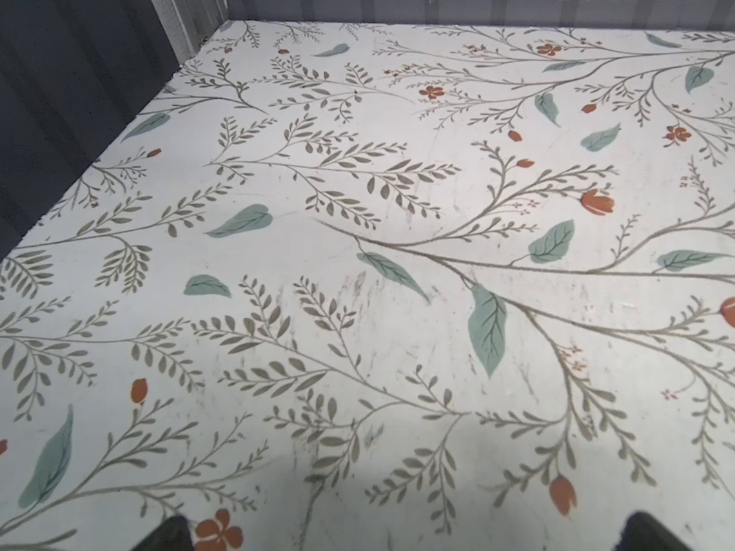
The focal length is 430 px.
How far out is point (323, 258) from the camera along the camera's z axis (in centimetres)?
20.3

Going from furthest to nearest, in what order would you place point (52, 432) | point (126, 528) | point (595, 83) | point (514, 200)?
point (595, 83), point (514, 200), point (52, 432), point (126, 528)

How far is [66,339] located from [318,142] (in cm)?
15.2

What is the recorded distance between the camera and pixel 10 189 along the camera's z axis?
0.274 metres

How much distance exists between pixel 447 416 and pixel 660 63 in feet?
0.874

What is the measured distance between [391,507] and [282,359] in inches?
2.64

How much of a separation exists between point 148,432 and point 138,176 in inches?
5.93

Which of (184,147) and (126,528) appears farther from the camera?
(184,147)

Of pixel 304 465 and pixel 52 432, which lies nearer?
pixel 304 465

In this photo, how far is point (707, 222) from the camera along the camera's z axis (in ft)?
0.610

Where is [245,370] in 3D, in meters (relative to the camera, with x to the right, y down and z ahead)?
(-0.046, 0.035, 0.172)

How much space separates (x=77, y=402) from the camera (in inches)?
6.83

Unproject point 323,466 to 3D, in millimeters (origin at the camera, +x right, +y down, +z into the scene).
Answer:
(-14, 60, 145)

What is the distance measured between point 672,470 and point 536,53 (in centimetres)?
26.1

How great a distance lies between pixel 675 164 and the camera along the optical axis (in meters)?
0.211

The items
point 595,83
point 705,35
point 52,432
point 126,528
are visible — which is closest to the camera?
point 126,528

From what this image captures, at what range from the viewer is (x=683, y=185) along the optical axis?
0.201 meters

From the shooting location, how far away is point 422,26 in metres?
0.337

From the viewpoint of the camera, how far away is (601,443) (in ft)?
0.446

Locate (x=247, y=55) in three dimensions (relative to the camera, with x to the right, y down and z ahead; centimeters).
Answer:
(-8.7, -15.3, 33.9)

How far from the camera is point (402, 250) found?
0.200 m

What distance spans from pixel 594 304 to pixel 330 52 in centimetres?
25.6

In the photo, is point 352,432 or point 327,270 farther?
point 327,270
